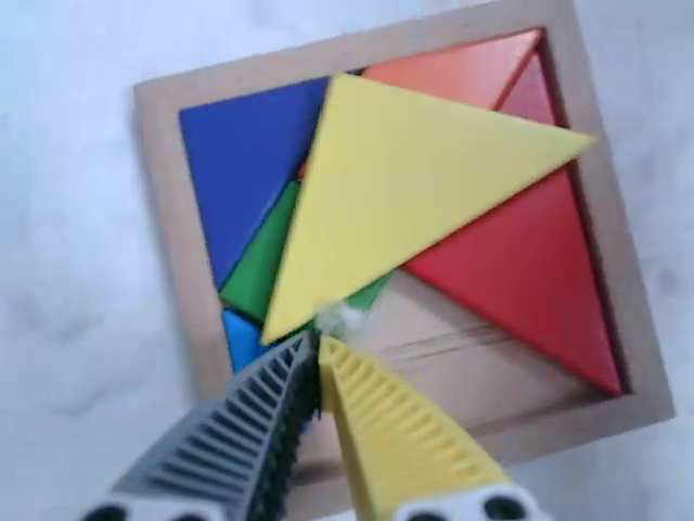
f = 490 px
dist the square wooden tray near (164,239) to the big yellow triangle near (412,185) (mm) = 69
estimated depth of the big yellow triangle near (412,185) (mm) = 123
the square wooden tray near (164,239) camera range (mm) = 135
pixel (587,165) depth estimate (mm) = 133
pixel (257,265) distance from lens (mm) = 127
